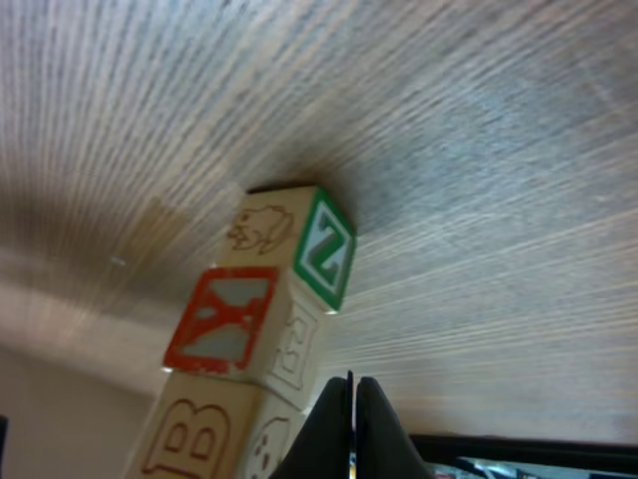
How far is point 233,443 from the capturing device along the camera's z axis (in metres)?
0.097

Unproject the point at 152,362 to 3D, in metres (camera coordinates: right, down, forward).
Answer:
(-0.184, 0.137, 0.494)

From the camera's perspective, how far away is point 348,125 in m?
0.108

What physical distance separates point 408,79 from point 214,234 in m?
0.113

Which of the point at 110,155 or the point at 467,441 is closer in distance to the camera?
the point at 110,155

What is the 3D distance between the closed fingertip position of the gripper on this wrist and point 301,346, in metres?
0.029

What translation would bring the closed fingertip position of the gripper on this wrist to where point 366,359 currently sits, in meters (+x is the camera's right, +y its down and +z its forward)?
(0.023, 0.043, 0.181)

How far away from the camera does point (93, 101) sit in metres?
0.129

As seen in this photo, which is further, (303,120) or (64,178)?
(64,178)

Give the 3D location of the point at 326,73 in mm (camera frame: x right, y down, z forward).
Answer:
(2, -37, 97)

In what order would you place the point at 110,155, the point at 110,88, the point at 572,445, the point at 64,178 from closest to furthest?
1. the point at 110,88
2. the point at 110,155
3. the point at 64,178
4. the point at 572,445

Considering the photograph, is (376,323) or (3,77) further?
(376,323)

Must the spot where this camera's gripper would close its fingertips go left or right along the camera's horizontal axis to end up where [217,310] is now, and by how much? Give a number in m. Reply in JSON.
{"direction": "left", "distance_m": 0.035}

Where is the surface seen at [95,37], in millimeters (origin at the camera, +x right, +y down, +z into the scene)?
(-54, -49, 108)

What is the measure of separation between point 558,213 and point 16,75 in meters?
0.157

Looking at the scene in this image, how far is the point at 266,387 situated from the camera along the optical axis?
107 millimetres

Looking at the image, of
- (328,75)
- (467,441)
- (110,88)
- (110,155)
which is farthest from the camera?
(467,441)

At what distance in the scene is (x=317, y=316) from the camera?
127mm

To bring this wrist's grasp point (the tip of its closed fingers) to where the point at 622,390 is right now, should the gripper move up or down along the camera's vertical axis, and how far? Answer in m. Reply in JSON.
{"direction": "down", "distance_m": 0.043}

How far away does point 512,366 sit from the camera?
220 mm

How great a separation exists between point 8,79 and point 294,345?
11.3cm

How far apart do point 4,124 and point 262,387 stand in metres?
0.128

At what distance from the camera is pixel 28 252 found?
26.6cm

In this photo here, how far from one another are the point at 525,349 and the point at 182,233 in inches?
6.46

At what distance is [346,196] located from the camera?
13.4 cm

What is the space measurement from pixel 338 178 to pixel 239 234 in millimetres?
35

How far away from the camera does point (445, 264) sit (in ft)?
0.497
